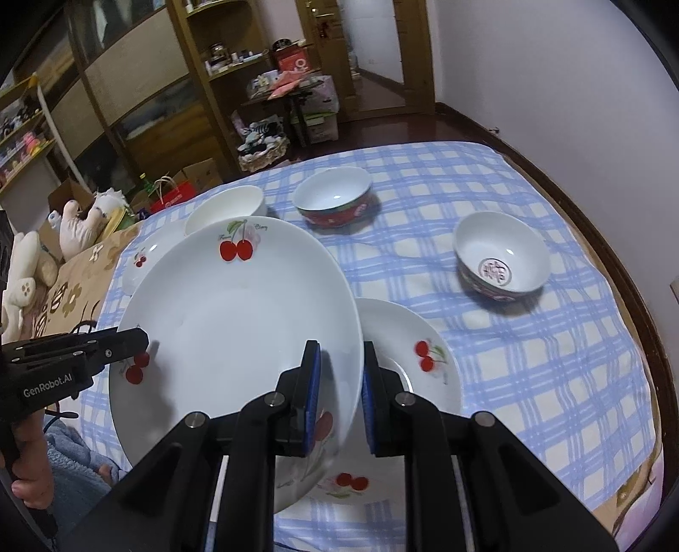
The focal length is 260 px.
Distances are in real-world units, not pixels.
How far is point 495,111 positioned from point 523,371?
1.603m

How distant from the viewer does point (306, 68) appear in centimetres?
125.6

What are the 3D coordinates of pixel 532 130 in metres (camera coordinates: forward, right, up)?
(0.868, 0.966, 0.754)

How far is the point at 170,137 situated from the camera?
1164mm

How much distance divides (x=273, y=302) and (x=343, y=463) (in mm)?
149

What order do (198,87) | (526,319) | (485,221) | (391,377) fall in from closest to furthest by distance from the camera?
(391,377)
(526,319)
(485,221)
(198,87)

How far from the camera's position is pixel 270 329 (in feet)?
0.488

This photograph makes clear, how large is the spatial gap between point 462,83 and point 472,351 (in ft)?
6.307

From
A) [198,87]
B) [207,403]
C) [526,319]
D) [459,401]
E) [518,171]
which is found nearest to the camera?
[207,403]

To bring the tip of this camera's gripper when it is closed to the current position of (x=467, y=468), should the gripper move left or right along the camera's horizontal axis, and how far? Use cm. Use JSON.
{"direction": "right", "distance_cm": 3.8}

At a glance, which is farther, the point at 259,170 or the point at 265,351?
the point at 259,170

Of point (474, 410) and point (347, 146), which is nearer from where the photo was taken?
point (474, 410)

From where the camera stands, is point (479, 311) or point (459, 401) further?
point (479, 311)

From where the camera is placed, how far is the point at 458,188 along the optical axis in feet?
1.185

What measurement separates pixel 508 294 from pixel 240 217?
23.0 centimetres

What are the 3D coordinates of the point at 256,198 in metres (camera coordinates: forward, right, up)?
(0.375, -0.126, 0.128)

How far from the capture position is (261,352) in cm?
14.4

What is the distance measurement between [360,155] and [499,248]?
0.330 metres

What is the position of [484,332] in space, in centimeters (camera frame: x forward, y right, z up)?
(22.7, 14.4, -5.0)

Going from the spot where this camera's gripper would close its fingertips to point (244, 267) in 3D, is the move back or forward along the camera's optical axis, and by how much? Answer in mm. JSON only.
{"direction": "forward", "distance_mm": 41}

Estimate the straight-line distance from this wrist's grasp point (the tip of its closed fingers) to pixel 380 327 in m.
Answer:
0.113

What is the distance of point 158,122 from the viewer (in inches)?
42.24

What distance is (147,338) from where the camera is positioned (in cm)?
15.3

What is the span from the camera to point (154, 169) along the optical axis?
50.27 inches

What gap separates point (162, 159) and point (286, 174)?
4.518 feet

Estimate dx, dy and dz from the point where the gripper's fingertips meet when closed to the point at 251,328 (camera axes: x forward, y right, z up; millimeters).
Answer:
(24, -55, 7)

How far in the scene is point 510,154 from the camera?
1.113 m
